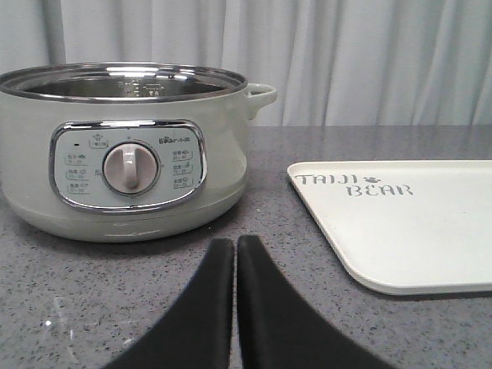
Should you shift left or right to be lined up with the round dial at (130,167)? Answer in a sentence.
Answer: In the photo, the round dial at (130,167) is found to the left of the gripper.
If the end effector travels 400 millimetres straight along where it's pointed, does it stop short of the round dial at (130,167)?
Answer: no
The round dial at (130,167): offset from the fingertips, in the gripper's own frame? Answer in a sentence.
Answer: The fingertips will meet the round dial at (130,167) after a gripper-frame move of 72 millimetres to the left, 46 millimetres down and 184 millimetres forward.
